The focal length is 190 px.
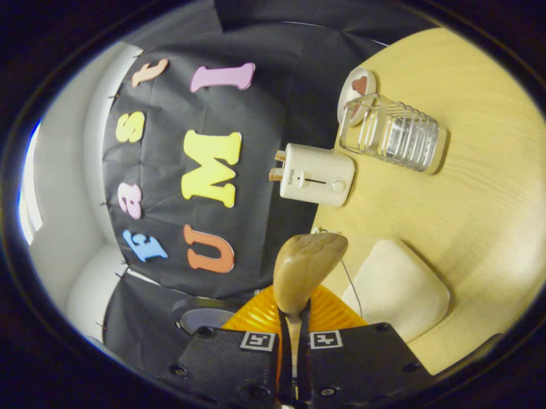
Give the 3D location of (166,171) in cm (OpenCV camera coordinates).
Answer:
(-55.1, -19.4, 81.3)

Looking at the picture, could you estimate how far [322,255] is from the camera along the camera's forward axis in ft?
0.29

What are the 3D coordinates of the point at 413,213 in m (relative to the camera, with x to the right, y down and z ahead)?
(0.197, 0.013, 0.202)

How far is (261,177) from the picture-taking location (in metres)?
0.77

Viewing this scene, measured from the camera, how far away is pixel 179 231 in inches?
35.32

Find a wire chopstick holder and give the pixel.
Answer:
[394,134]

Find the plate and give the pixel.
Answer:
(357, 90)

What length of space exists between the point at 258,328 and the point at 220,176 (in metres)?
0.79

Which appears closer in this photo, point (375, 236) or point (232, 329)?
point (232, 329)

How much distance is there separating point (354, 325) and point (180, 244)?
1.04 m

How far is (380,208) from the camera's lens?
0.29 metres

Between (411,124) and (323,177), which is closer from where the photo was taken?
(411,124)

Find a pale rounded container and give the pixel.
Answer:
[398, 287]

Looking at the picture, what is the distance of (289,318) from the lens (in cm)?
8.8

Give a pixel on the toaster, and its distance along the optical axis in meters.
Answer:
(315,175), 0.378 meters

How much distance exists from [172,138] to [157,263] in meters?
0.89

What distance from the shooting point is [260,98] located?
64.7 cm

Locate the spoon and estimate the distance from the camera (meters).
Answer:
(305,267), 0.086 meters

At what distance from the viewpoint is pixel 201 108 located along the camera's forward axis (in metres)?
0.68

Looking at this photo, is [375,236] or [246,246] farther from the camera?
[246,246]

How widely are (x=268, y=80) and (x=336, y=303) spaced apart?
84.9 cm

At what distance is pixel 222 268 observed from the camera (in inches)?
36.52
